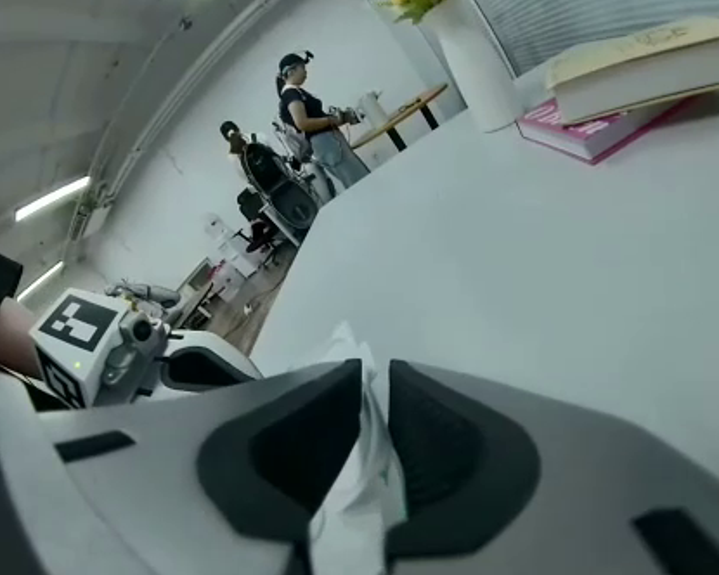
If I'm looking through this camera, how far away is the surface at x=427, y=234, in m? Maybe 0.303 m.
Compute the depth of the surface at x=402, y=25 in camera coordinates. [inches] Around 68.3 in.
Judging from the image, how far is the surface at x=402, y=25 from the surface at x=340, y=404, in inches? Straight line: 120.8 in.
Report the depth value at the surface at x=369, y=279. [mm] It's about 320 mm away.
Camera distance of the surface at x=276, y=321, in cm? Approximately 41.5 cm.
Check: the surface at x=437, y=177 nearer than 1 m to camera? yep
